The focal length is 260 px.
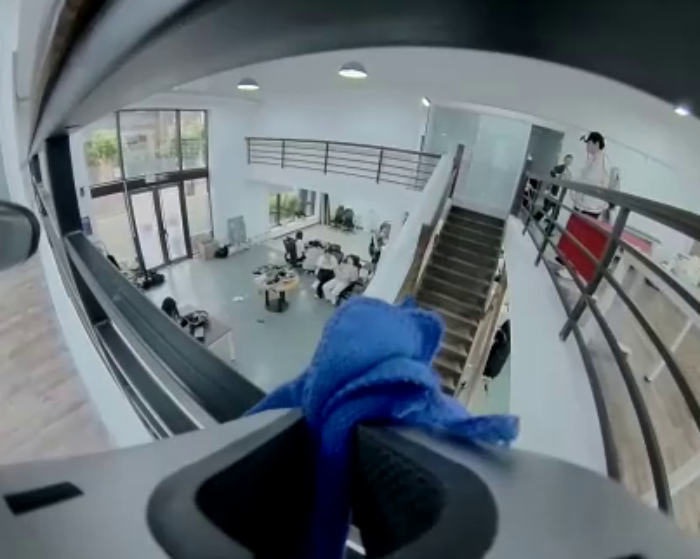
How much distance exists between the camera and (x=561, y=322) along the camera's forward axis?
157.4cm

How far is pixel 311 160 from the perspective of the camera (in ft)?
22.326

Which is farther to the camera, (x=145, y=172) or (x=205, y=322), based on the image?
(x=145, y=172)

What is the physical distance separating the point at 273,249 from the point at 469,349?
696.1 cm

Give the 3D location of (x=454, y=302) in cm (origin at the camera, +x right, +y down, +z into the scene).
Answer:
(179.9, 39.9, 438.9)

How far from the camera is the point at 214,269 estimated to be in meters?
7.052

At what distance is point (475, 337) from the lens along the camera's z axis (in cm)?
399.3

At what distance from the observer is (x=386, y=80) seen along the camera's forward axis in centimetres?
496.5

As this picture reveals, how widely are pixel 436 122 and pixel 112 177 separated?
8.511 metres

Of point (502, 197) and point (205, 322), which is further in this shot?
point (502, 197)

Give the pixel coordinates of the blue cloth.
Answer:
(363, 365)

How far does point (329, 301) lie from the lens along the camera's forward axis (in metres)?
6.422

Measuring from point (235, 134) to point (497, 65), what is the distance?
7187mm

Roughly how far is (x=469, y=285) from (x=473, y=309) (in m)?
0.471

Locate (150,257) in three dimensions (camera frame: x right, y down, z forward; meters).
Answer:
(-5.628, -0.634, 6.183)

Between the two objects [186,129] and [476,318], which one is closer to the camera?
[476,318]

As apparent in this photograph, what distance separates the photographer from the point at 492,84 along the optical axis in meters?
4.169

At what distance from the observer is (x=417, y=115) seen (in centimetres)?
538.2
